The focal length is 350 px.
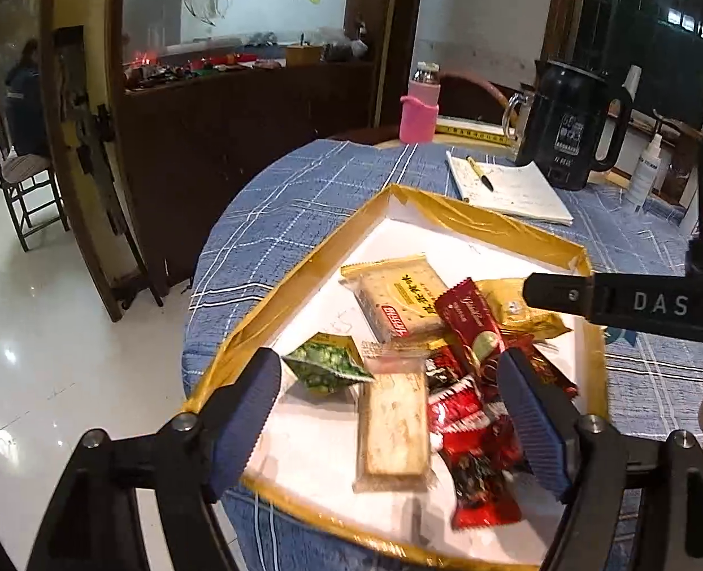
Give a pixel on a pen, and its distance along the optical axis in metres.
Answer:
(480, 173), 0.514 metres

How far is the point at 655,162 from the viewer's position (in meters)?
0.414

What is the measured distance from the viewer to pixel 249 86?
3.590 feet

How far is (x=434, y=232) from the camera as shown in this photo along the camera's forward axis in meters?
0.368

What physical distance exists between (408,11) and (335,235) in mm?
1777

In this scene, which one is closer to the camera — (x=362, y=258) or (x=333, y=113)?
(x=362, y=258)

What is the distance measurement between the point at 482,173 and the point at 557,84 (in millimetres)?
232

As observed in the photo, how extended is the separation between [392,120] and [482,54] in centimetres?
63.9

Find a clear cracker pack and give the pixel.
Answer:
(394, 426)

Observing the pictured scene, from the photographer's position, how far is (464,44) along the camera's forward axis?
1490mm

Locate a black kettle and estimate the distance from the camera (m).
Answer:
(565, 129), 0.475 m

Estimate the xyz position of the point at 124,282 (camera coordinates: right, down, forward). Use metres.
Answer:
(-0.913, 0.004, 1.178)

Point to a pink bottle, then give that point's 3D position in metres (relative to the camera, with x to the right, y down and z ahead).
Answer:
(418, 107), at (0.133, -0.369, 0.646)

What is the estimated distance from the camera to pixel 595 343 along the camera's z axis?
0.214 metres

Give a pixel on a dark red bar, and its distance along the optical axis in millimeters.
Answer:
(471, 323), 225 millimeters

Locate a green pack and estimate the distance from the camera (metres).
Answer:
(330, 361), 0.187 metres

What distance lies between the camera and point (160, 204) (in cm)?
110.3

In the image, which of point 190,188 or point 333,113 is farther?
point 333,113

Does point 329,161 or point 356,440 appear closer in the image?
point 356,440

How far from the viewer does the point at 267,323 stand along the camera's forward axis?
8.83 inches

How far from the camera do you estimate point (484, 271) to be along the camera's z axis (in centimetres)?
32.1

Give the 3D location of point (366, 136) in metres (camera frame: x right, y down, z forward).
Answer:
(0.029, -0.336, 0.736)

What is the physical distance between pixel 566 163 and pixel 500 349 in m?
0.489
